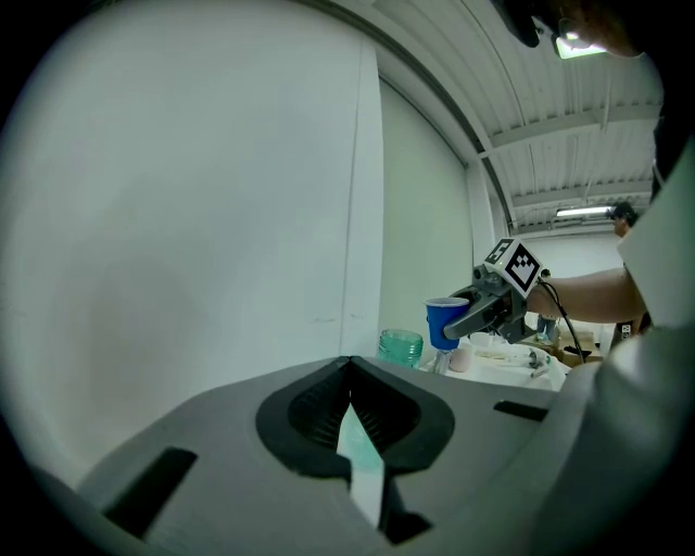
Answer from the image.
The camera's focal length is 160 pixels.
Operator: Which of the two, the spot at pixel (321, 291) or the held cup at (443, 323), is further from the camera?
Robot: the spot at pixel (321, 291)
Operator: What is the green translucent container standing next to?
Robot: The white wall
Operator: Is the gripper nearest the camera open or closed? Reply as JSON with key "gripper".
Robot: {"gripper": "open"}
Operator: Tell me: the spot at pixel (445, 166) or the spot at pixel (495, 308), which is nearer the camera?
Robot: the spot at pixel (495, 308)
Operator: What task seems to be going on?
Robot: Someone is using a hand-held gripper to move a cup at a cluttered table.
